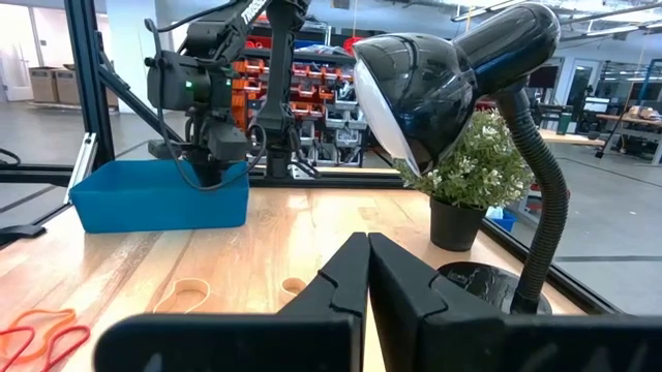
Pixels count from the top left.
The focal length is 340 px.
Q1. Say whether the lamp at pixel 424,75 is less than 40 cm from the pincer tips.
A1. Yes.

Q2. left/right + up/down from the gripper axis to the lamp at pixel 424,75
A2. 6.0 cm to the right; 4.6 cm up.

